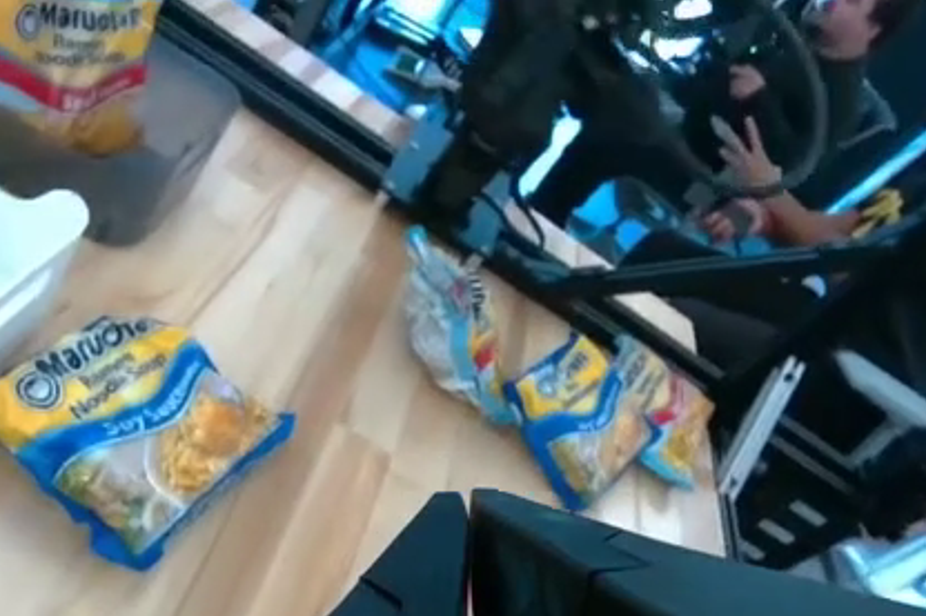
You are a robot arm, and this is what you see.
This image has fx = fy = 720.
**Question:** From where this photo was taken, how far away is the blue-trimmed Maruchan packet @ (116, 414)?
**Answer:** approx. 35.8 centimeters

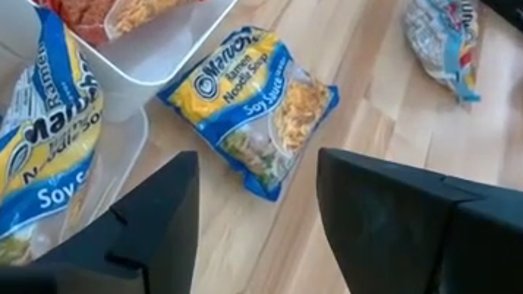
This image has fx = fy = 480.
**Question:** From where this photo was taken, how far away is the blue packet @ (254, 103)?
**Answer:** approx. 38.1 centimeters

